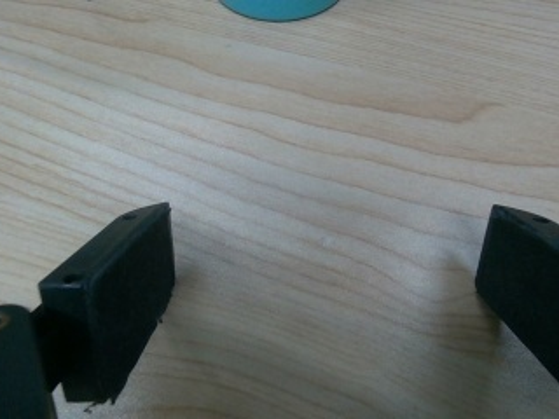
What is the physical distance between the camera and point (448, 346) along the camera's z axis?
3.67 inches

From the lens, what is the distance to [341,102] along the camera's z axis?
13.0 cm

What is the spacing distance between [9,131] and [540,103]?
0.181 metres

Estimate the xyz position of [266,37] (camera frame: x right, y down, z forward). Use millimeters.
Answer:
(-5, -66, 146)

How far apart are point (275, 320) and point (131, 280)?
0.041m

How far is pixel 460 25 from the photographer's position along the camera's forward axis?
0.482 feet

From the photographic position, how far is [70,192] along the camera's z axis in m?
0.117

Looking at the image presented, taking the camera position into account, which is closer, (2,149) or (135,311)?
(135,311)

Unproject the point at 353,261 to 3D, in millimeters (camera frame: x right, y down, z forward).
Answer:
(20, 14, 104)

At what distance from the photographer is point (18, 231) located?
111 mm

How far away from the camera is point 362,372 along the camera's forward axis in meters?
0.091

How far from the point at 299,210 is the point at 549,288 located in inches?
2.50

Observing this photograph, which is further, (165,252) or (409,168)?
(409,168)

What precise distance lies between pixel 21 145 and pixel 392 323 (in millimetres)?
128

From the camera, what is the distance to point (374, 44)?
0.469ft

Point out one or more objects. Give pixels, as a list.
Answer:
- teal cup (280,9)

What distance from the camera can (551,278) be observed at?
6.7cm

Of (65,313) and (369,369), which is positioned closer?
(65,313)
